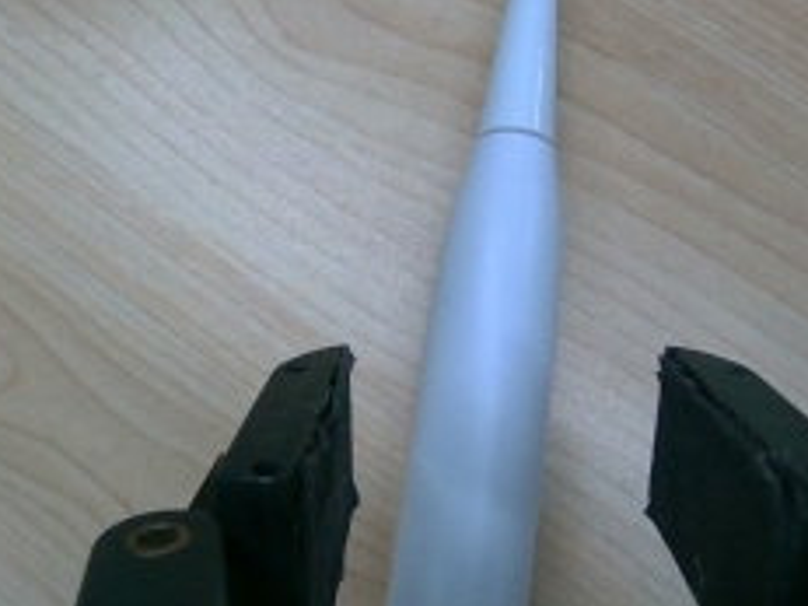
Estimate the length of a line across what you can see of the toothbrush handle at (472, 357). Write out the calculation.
Real size: about 2.3 cm
Opposite edges: (426, 352), (551, 368)
Apparent size = sqrt((551 - 426)^2 + (368 - 352)^2) = 126 px
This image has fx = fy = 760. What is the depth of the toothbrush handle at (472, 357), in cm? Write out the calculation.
Depth = focal length * real size / apparent size = 760 * 2.3 / 126 = 13.9 cm
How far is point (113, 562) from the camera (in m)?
0.064
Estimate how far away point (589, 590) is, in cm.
14.8
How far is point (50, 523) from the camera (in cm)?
15.3
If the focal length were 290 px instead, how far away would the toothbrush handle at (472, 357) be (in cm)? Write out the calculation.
Depth = focal length * real size / apparent size = 290 * 2.3 / 126 = 5.3 cm
